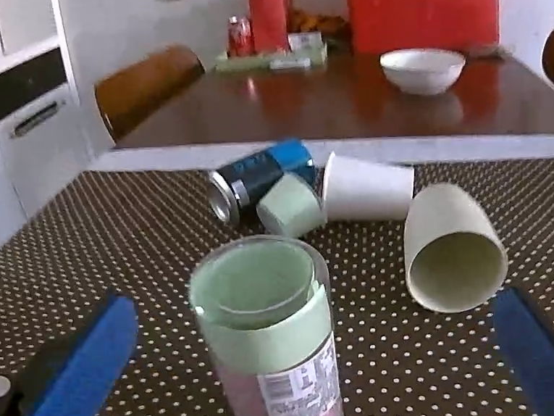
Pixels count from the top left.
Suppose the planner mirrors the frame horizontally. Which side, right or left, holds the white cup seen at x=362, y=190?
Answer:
left
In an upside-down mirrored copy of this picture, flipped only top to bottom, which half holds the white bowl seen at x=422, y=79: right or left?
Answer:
right
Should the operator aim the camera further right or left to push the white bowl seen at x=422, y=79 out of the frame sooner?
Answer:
left
